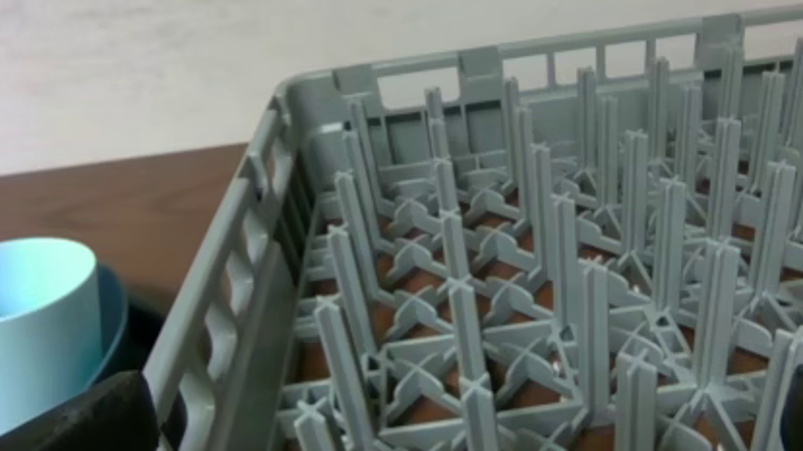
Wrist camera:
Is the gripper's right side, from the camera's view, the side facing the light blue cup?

no

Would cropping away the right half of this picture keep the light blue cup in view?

yes

